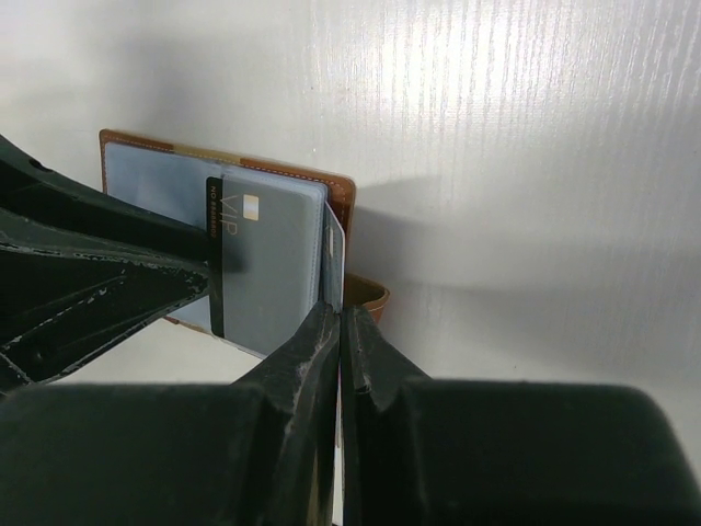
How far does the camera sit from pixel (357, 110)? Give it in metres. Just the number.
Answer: 0.169
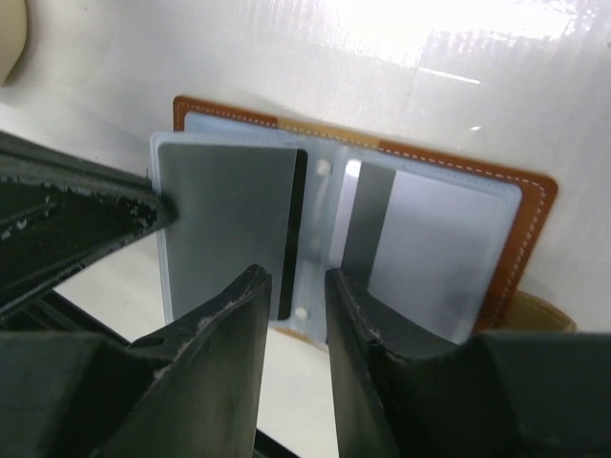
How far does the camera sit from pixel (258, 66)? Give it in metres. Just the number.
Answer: 0.149
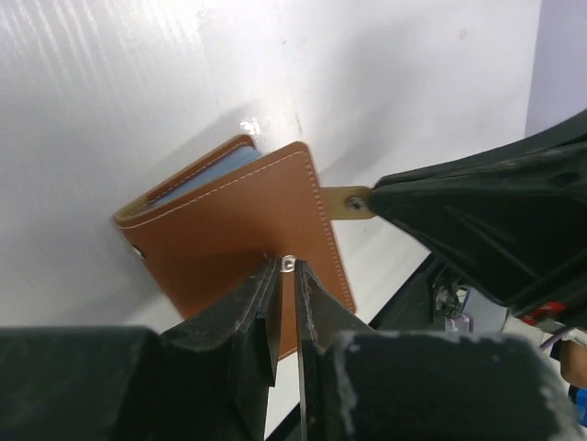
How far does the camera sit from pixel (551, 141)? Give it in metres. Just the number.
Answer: 0.148
